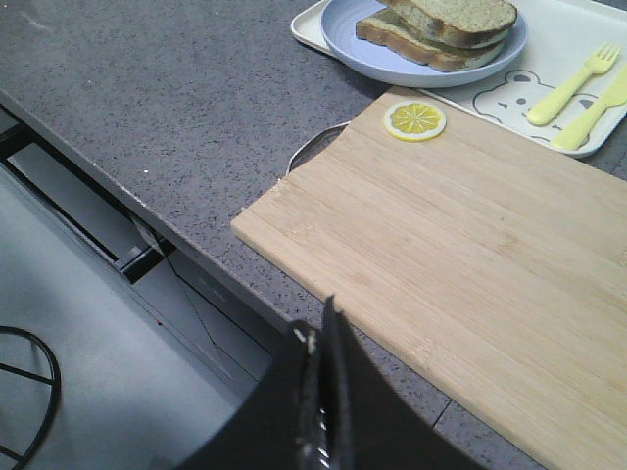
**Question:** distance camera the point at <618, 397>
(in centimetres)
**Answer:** 29.3 cm from the camera.

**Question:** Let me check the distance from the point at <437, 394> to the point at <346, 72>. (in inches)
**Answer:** roughly 14.4 in

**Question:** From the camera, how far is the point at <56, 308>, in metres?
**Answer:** 1.387 m from the camera.

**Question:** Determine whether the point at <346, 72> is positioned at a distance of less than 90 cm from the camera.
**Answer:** Yes.

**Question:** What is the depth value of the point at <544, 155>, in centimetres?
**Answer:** About 42.2 cm from the camera.

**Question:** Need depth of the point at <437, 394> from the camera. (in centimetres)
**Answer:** 31.8 cm.

